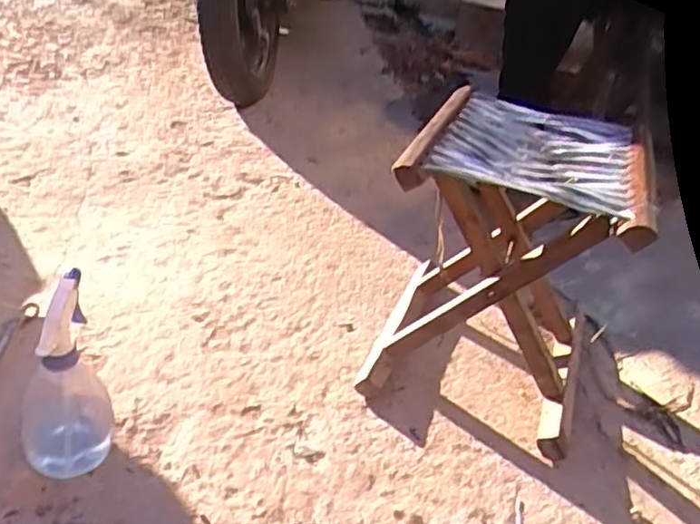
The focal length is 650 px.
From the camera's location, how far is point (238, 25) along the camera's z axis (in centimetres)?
129.9

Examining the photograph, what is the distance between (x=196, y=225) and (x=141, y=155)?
24.8 cm

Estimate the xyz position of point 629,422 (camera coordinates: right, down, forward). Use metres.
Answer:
(0.329, 0.188, 0.768)

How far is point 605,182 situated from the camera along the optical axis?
2.140 ft

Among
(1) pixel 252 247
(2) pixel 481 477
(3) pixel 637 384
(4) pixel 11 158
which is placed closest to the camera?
(2) pixel 481 477

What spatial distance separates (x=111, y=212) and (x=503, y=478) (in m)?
0.725

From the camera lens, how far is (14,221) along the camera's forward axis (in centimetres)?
97.6

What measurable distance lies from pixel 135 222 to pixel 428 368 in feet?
1.722

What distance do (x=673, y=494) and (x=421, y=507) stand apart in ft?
0.896

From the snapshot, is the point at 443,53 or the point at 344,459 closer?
the point at 344,459

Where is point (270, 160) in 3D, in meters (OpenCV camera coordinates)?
(-0.153, -0.195, 1.256)

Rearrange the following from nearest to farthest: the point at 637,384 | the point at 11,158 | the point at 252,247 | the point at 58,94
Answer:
1. the point at 637,384
2. the point at 252,247
3. the point at 11,158
4. the point at 58,94

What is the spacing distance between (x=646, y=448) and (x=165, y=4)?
5.798 feet

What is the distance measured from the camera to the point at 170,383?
75.7cm

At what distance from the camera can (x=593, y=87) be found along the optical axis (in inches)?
60.22

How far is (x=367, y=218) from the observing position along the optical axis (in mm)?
1198

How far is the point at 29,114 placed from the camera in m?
1.275

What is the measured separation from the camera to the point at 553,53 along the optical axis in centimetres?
118.5

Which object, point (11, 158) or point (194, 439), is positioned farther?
point (11, 158)

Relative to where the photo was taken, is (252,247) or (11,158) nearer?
(252,247)

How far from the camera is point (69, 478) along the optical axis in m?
0.645

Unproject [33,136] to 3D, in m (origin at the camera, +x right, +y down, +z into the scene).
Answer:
(-0.573, -0.227, 1.178)

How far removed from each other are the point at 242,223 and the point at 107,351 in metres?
0.340
